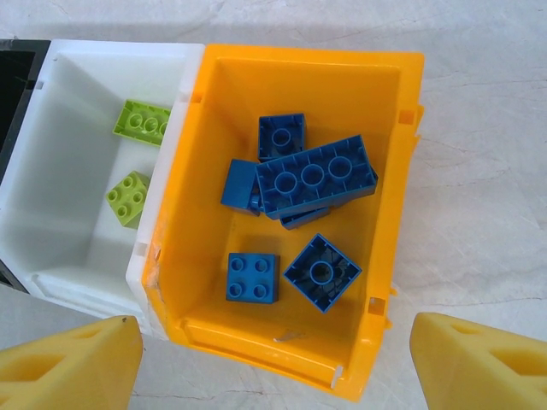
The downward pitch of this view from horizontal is 71°.
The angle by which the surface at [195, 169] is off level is 86°.
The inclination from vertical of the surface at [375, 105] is 8°.
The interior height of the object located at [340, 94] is 3 in.
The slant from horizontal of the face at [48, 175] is 90°.
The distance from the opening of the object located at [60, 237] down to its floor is 3 in.
